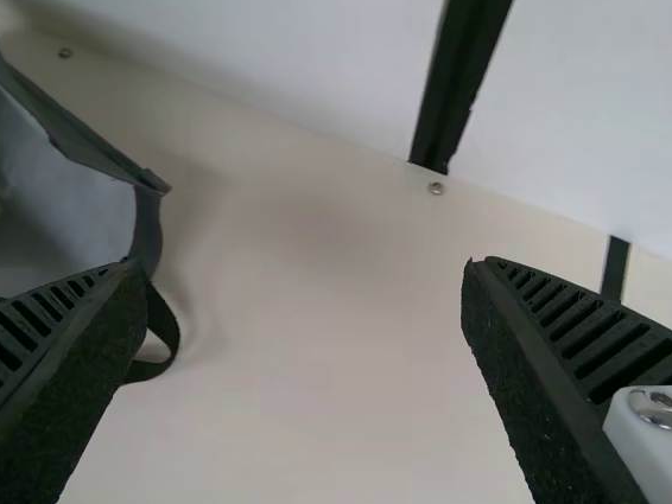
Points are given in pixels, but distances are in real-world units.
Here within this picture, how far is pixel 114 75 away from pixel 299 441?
423 millimetres

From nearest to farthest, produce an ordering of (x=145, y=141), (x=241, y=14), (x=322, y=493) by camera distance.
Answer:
1. (x=322, y=493)
2. (x=241, y=14)
3. (x=145, y=141)

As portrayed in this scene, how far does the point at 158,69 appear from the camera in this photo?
499 millimetres

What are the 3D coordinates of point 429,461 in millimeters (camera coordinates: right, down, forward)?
(66, 149, 332)

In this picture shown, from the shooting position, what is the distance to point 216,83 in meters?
0.478

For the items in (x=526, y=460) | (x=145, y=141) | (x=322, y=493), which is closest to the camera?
(x=526, y=460)

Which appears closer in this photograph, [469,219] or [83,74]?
[469,219]

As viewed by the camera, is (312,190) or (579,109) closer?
(579,109)

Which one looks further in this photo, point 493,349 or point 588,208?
point 588,208

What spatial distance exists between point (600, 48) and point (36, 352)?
0.332 metres

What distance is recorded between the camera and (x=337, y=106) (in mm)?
429

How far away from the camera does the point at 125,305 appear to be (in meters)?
0.105

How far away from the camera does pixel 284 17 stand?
370 mm

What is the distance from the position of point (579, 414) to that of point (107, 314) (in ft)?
0.287

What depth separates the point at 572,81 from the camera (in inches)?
12.23

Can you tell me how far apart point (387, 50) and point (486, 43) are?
0.248ft

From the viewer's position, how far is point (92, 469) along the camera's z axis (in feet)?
1.068

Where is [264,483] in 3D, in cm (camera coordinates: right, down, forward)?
(-5.0, 16.0, 32.4)

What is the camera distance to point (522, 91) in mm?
334

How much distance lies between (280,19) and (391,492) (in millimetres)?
368

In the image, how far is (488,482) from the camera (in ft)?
1.071

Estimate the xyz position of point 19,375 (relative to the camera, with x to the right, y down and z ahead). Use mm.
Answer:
(-50, 19, 73)
